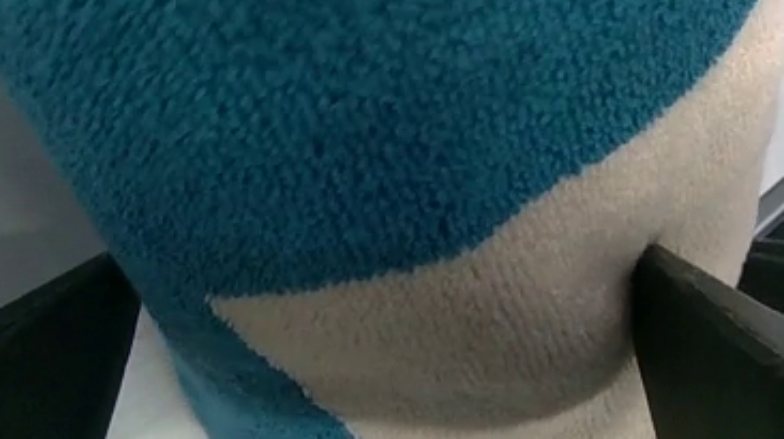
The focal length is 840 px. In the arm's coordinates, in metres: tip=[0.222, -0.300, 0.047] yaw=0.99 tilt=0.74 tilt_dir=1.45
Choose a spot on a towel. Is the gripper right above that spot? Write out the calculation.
Towel: pixel (418, 39)
Spot straight below the gripper: (383, 258)
Offset right in the picture ~ -0.017 m (measured parallel to the ground, though from here the point appears right of the landing spot)
Offset up in the picture ~ 0.059 m
Picture right, in the arm's axes = (cos(yaw), sin(yaw)) = (cos(0.99), sin(0.99)) = (0.549, 0.836)
Picture up, in the arm's axes = (-sin(yaw), cos(yaw)) = (-0.836, 0.549)
Move = offset right * picture right + offset up * picture up = -0.017 * (0.549, 0.836) + 0.059 * (-0.836, 0.549) = (-0.059, 0.018) m
New position = tip + move = (0.222, -0.300) + (-0.059, 0.018) = (0.163, -0.282) m
Length of the move = sqrt((-0.059)**2 + 0.018**2) = 0.062 m
Lined up (within 0.02 m)? 0.062 >= 0.02, so no
